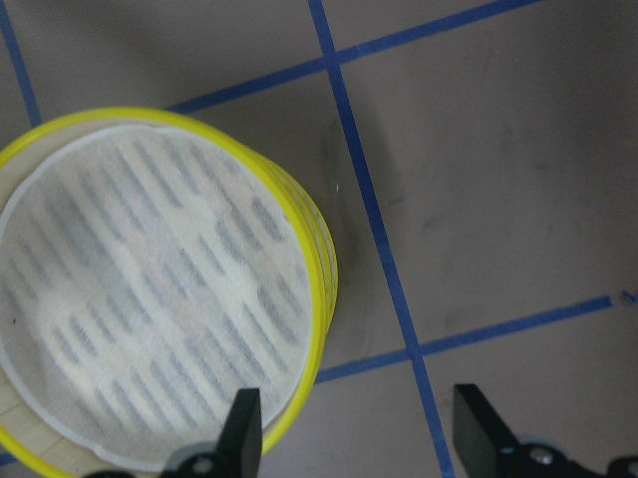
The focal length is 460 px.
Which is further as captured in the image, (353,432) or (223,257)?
(353,432)

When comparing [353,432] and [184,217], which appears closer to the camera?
[184,217]

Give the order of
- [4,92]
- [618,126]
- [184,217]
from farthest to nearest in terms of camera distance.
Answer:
[4,92] → [618,126] → [184,217]

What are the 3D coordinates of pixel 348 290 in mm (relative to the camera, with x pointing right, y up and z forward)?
(18, -43, 362)

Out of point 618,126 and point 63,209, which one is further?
point 618,126

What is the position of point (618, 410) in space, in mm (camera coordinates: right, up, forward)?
(228, -136, 356)

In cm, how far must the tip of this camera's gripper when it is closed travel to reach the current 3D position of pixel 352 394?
22.0

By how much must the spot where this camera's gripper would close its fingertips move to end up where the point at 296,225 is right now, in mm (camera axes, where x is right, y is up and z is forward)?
(-25, 65, 76)

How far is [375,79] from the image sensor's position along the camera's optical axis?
351 millimetres

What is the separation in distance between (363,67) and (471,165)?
11.1 cm

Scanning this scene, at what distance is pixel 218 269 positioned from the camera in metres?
0.28

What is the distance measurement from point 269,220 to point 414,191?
13.3cm

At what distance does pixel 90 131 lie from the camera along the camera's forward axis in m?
0.26

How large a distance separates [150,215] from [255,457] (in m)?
0.18

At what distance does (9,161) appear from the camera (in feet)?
0.83

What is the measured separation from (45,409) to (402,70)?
0.34m

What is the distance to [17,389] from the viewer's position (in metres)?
0.28

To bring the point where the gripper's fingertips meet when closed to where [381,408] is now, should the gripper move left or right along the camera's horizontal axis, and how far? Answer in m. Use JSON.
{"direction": "right", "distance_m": 0.034}

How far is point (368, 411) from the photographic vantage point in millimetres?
368

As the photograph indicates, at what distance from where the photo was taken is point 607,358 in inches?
13.91

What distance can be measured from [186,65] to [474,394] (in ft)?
1.06

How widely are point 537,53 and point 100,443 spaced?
0.40m

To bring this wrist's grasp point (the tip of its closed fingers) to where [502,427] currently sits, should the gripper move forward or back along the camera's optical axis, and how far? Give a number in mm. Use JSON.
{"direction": "back", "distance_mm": 37}

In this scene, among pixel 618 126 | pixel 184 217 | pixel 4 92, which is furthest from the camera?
pixel 4 92

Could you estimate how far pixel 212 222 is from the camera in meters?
0.28

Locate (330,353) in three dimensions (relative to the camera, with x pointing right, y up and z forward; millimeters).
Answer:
(4, -93, 367)

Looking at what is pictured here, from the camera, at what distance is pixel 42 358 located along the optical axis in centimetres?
28.8
